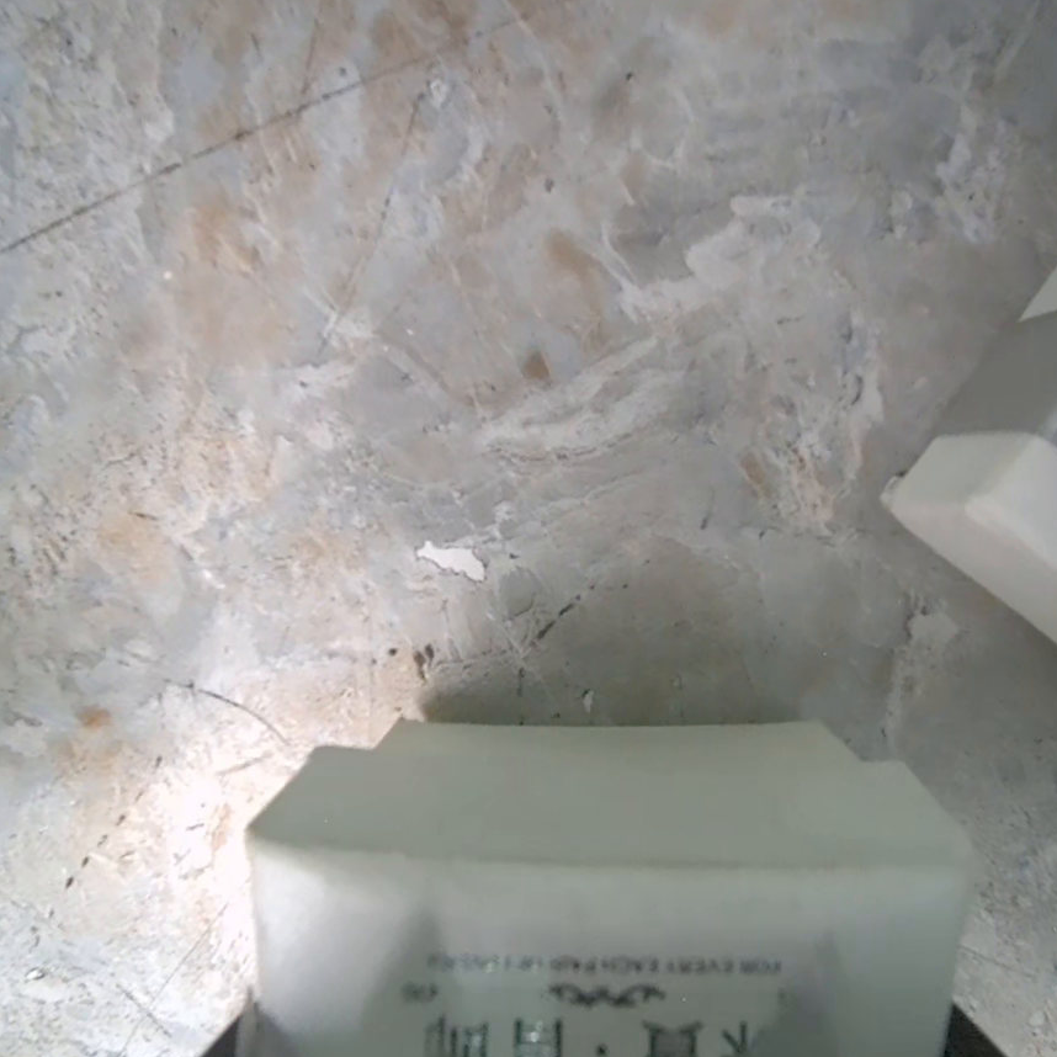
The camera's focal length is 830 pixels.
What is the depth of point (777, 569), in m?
0.145
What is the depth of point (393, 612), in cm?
14.4
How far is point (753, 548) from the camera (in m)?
0.145
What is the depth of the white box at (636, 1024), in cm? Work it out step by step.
Physical size: about 6.9 cm
Opposite edges: (242, 1024), (946, 1024)
Size in pixels = 946 - 242 = 704 px
Depth = focal length * physical size / size in pixels = 830 * 6.9 / 704 = 8.1 cm
